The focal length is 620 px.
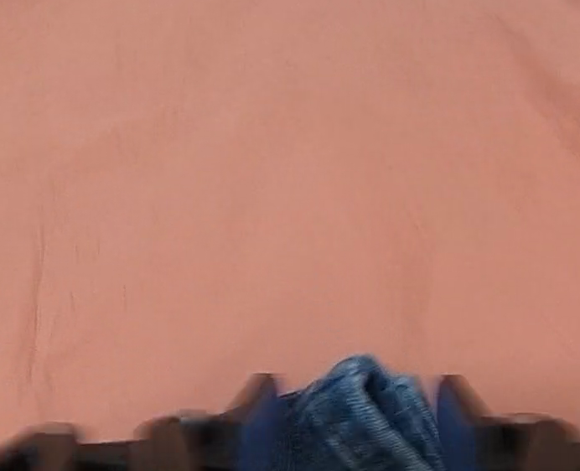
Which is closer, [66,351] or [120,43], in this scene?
[66,351]

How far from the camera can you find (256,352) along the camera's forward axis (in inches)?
8.51

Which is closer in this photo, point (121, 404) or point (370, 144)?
point (121, 404)

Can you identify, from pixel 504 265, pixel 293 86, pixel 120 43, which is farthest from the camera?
pixel 120 43

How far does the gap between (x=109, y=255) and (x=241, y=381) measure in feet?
0.284

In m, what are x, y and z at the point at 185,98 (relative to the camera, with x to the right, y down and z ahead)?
(-0.053, -0.068, 0.300)

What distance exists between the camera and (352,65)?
0.939ft

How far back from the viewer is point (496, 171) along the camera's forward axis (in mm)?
236

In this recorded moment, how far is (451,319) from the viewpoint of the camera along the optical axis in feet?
0.675

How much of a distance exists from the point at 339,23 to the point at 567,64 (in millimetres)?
117

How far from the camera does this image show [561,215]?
21.9 cm

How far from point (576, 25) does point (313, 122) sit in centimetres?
14.3

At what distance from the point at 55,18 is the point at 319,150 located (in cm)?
24.1

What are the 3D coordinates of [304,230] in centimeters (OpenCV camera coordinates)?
(0.6, -0.2, 24.0)

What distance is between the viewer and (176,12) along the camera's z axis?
34.8 centimetres

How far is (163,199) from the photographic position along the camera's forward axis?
0.266m

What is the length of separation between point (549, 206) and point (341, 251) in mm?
83

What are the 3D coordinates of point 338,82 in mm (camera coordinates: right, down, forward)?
(22, -71, 282)

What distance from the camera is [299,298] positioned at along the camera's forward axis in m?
0.224

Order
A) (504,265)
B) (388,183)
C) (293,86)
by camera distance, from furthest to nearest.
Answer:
1. (293,86)
2. (388,183)
3. (504,265)

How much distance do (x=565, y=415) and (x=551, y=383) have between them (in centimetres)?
1.2

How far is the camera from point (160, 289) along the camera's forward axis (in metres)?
0.240

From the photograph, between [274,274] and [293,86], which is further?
[293,86]
